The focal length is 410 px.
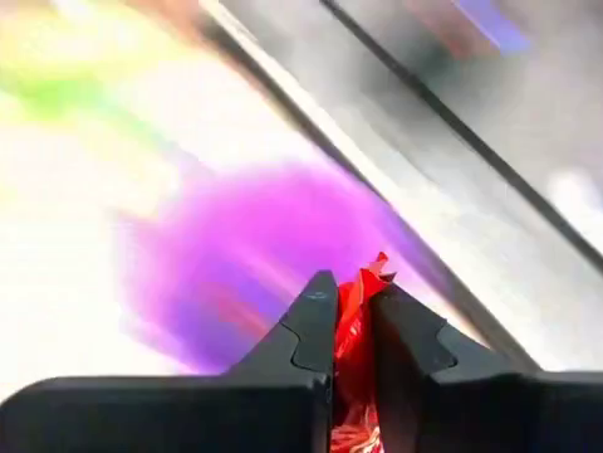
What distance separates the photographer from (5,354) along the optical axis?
1.118 ft

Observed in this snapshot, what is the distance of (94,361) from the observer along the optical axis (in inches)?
13.36

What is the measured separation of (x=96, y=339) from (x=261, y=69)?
1.195ft

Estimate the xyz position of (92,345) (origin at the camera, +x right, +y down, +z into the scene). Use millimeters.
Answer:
(-174, 99, 347)

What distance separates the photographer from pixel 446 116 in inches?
68.21

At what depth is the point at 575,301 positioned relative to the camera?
1.340 metres

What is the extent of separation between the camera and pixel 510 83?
4.946ft

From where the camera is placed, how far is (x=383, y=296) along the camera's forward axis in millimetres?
88

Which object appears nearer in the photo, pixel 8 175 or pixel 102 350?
pixel 102 350

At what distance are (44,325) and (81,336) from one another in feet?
0.112

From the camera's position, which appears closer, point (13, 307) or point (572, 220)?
point (13, 307)

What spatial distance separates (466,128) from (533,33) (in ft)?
1.381

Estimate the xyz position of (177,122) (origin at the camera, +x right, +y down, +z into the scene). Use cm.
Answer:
(-14.4, -12.1, 48.0)

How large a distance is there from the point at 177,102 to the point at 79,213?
0.175 metres

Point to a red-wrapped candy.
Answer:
(354, 330)

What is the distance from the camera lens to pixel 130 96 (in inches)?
19.56

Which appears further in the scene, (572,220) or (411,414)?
(572,220)

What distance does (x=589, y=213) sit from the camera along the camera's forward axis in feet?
4.759
